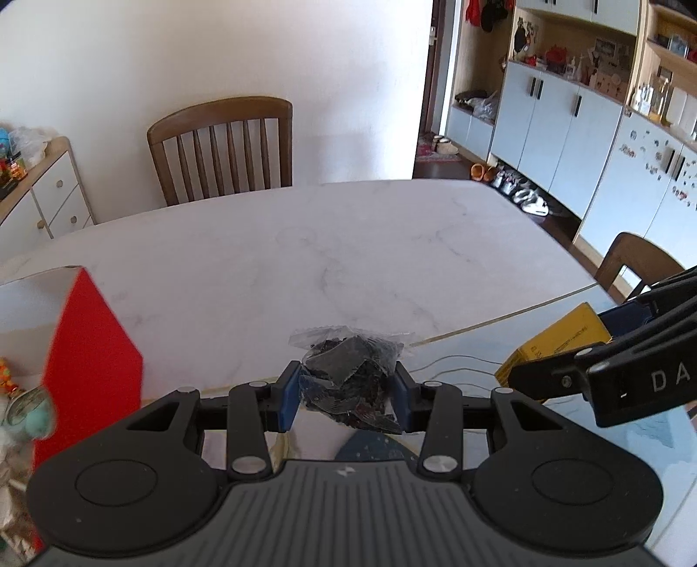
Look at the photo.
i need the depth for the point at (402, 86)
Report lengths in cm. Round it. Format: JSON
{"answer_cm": 101}

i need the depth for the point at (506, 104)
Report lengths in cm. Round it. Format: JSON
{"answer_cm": 190}

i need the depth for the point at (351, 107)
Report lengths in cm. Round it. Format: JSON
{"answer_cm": 102}

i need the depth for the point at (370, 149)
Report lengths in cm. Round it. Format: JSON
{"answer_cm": 117}

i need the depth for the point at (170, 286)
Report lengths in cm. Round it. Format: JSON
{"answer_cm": 31}

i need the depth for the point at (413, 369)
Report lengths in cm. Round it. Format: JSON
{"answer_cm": 25}

